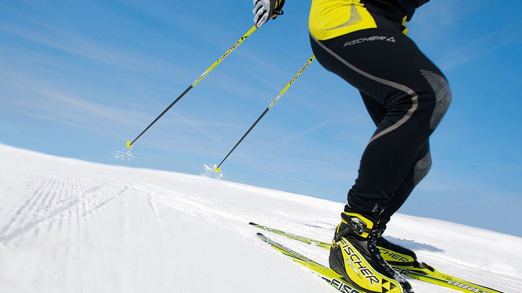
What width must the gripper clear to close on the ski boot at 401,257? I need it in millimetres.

~100 mm

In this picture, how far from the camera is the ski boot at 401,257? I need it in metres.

~1.504 m

